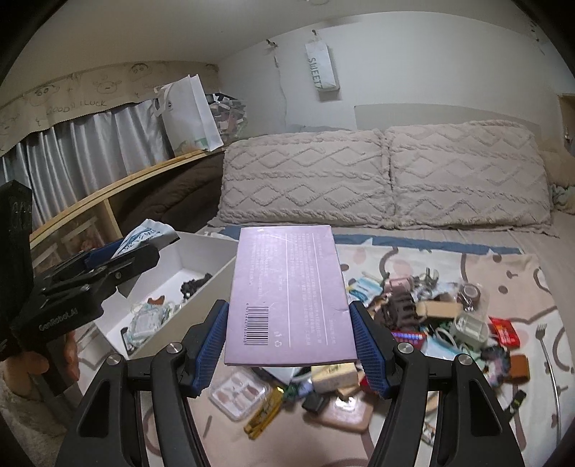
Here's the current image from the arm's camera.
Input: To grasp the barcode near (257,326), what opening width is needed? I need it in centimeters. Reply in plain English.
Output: The real width of the barcode near (257,326) is roughly 1.2 centimeters.
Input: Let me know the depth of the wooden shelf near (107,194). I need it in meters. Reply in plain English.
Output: In camera coordinates, the wooden shelf near (107,194) has a depth of 0.518 meters.
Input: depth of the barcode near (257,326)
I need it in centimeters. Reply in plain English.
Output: Relative to the camera, the barcode near (257,326) sits at a depth of 10.4 centimeters.
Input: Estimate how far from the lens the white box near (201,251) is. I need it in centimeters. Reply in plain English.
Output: The estimated depth of the white box near (201,251) from the camera is 50.0 centimeters.
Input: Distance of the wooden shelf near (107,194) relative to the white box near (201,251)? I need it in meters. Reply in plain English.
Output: As the crow flies, the white box near (201,251) to the wooden shelf near (107,194) is 0.410 meters.
